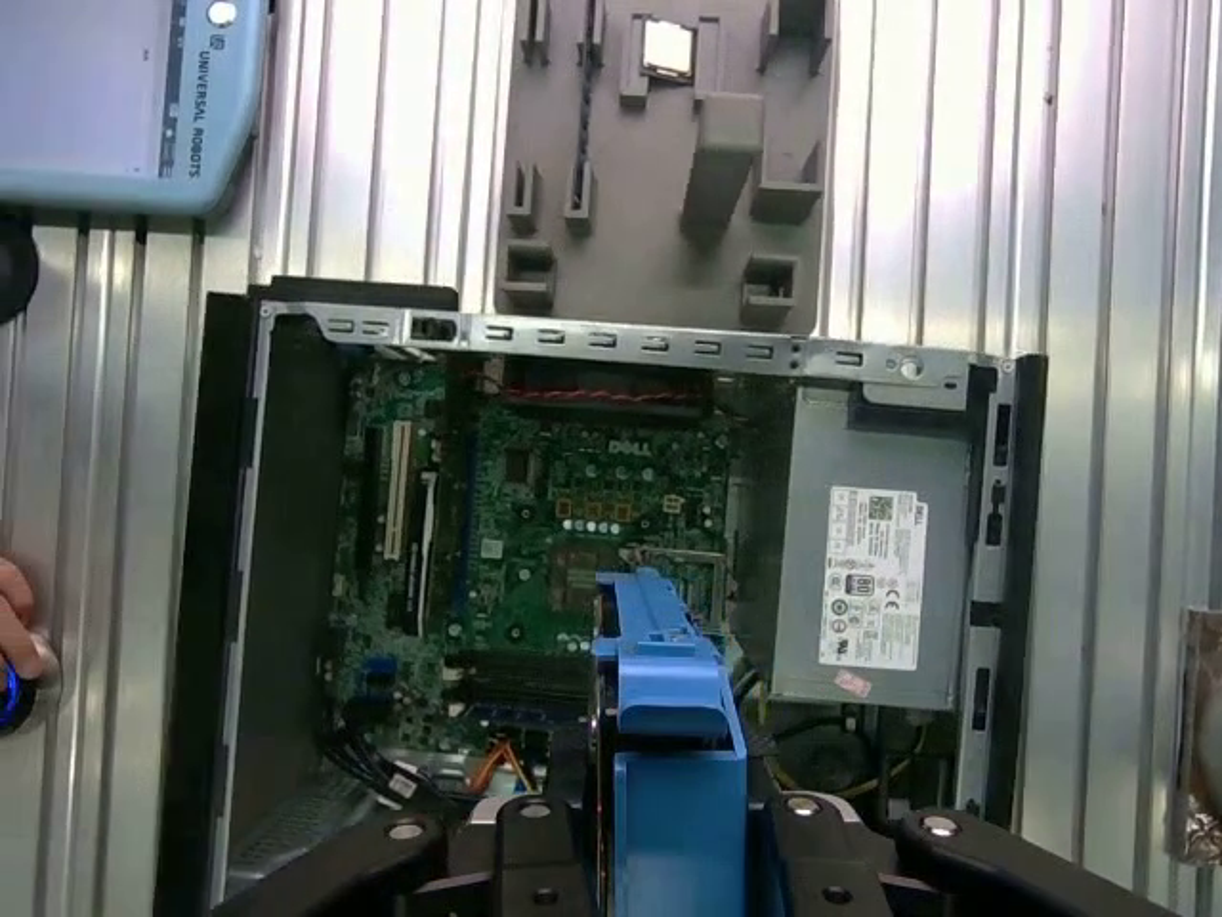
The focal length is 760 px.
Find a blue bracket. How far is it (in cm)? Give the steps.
Pixel: (680, 755)
Edges: (619, 748), (741, 737)
Size in pixels = √((741 − 619)² + (748 − 737)²) = 122 px
True size ≈ 2.0 cm
Distance = focal length × true size ÷ size in pixels = 760 × 2.0 ÷ 122 = 12.5 cm
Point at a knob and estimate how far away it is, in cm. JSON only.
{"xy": [35, 698], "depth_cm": 48.3}
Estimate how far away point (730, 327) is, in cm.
48.7
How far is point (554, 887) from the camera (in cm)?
9.2
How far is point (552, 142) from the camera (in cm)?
49.1
